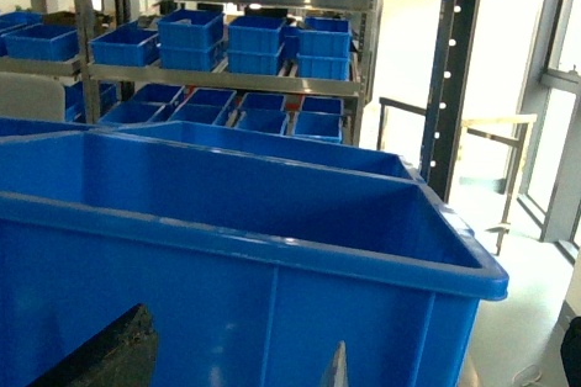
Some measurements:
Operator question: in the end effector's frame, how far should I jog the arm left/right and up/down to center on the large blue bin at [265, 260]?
4cm to the left and 11cm down
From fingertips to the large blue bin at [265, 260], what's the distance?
approximately 21cm
